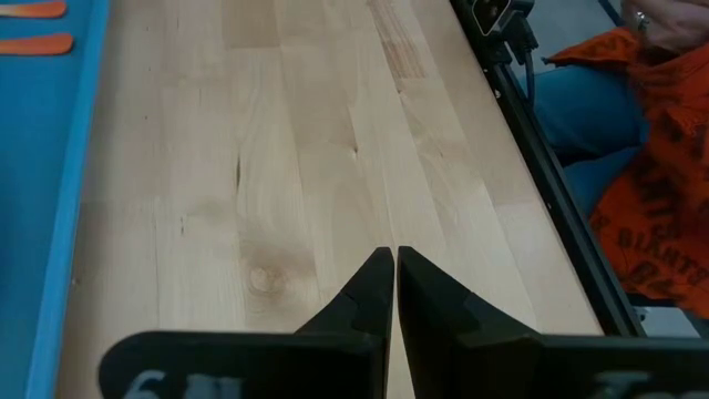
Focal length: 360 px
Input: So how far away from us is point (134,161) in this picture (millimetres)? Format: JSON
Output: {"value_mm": 252}
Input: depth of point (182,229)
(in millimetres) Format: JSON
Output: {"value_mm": 237}
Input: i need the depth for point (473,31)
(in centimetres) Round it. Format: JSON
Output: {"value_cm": 38}
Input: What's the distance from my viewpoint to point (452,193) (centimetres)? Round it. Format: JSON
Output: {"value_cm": 29}
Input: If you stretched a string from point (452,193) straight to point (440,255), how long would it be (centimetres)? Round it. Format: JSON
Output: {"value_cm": 6}
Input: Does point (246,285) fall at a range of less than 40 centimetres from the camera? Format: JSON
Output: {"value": true}
